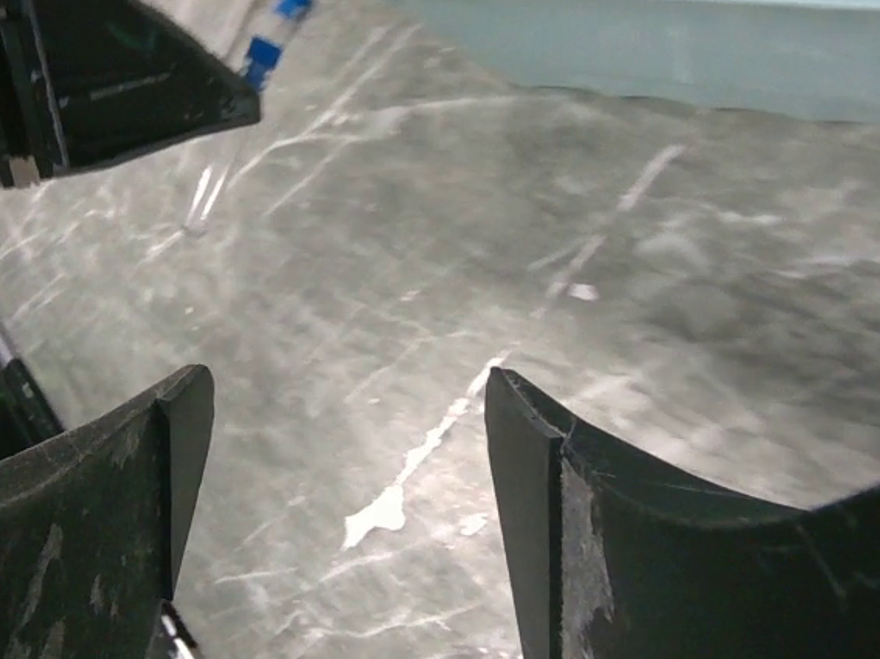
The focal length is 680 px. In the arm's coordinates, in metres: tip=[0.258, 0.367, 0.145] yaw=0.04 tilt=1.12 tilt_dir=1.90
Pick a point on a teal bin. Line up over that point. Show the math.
Teal bin: pixel (812, 24)
Where the gripper would land: (537, 397)
Gap right in the image ≈ 0.096 m
Gap up in the image ≈ 0.079 m
Image right, in the arm's axes = (cos(yaw), sin(yaw)) = (cos(0.04), sin(0.04)) = (0.999, 0.040)
Image up, in the arm's axes = (-sin(yaw), cos(yaw)) = (-0.040, 0.999)
Move = gap right * image right + gap up * image up = 0.096 * (0.999, 0.040) + 0.079 * (-0.040, 0.999) = (0.093, 0.083) m
Target = tip + move = (0.258, 0.367) + (0.093, 0.083) = (0.351, 0.450) m
Distance to move = sqrt(0.093^2 + 0.083^2) = 0.125 m
Lined up before the move (within 0.02 m)? 0.125 >= 0.02, so no
